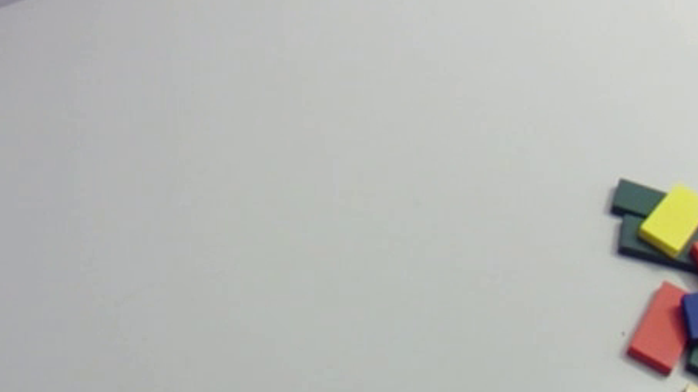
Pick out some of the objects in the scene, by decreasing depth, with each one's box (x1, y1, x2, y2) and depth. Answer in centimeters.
- dark green wooden block: [609, 179, 664, 218]; 31.1 cm
- red wooden block: [626, 282, 687, 373]; 25.9 cm

